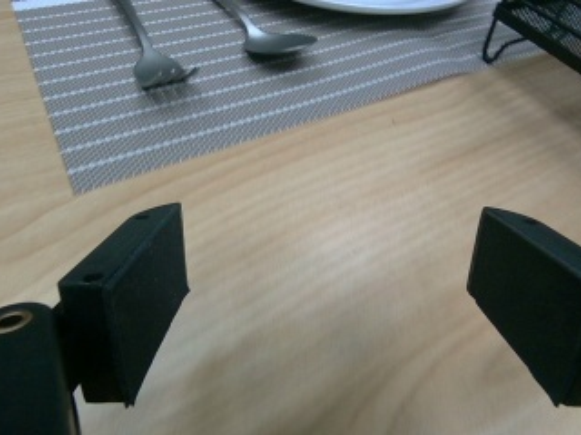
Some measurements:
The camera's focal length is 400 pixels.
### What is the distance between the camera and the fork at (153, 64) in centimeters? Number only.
20

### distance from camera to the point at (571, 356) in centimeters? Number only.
7

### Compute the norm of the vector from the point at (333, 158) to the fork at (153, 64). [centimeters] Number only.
10

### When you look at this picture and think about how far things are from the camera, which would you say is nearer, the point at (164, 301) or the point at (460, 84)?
point at (164, 301)

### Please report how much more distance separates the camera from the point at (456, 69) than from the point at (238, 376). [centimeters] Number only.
11

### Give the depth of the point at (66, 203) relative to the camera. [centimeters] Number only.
15

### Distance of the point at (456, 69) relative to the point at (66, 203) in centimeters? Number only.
21

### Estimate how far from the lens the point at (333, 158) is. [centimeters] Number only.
18

